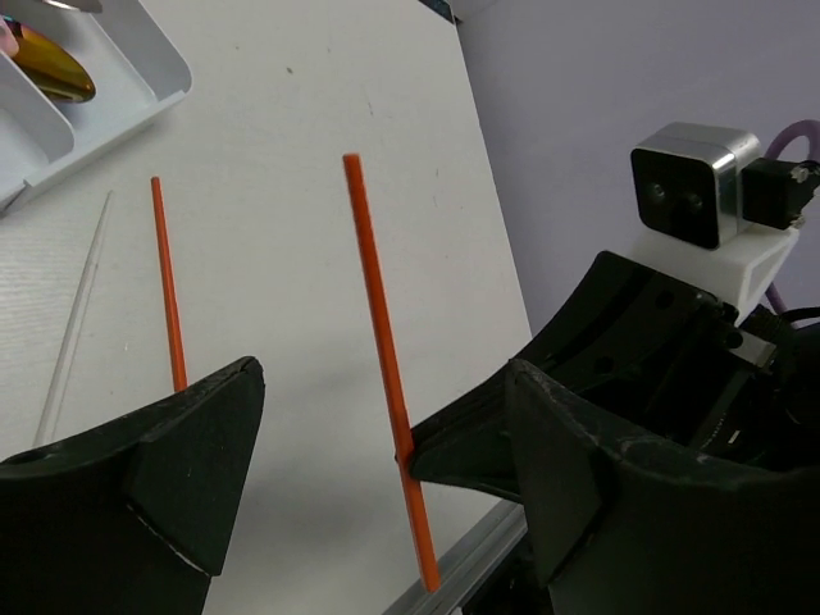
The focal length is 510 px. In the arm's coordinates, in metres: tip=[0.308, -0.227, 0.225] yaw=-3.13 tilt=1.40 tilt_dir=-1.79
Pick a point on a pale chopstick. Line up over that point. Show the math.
Pale chopstick: pixel (74, 327)
Where the gripper would land: (81, 433)
Error right in the picture ≈ -0.017 m
Error up in the picture ≈ 0.055 m
Picture right, in the arm's axes = (cos(yaw), sin(yaw)) = (cos(-3.13), sin(-3.13)) = (-1.000, -0.012)
Picture up, in the arm's axes = (-sin(yaw), cos(yaw)) = (0.012, -1.000)
Move = error right * picture right + error up * picture up = -0.017 * (-1.000, -0.012) + 0.055 * (0.012, -1.000) = (0.018, -0.055) m
New position = tip + move = (0.308, -0.227) + (0.018, -0.055) = (0.326, -0.282) m
Length of the move = sqrt(0.018^2 + (-0.055)^2) = 0.058 m
Lined up already (within 0.02 m)? 0.058 >= 0.02, so no
